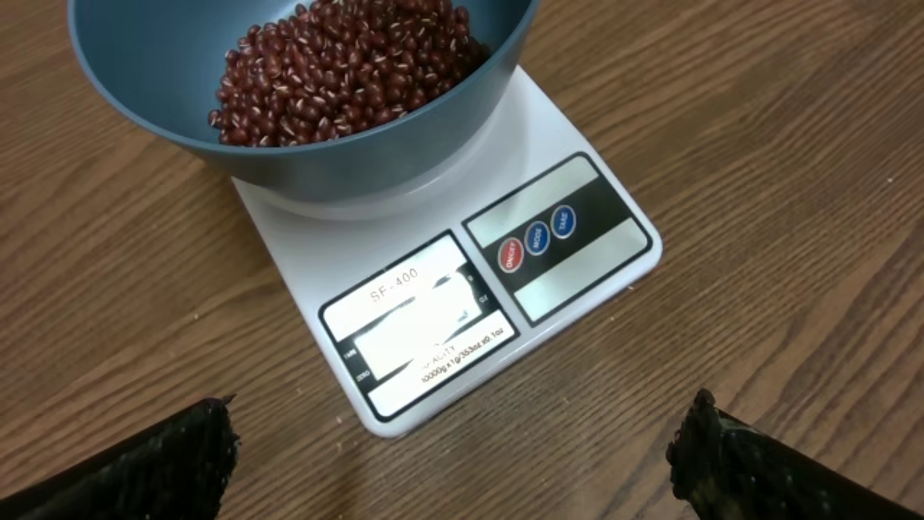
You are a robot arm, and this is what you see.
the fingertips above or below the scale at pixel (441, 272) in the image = below
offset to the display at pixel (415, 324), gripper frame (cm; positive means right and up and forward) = [-2.0, -3.9, 9.6]
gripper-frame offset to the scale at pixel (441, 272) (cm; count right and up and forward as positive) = [-0.9, -2.2, 11.1]
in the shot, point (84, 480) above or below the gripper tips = below
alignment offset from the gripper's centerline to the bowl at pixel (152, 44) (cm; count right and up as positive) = [-12.5, 6.9]
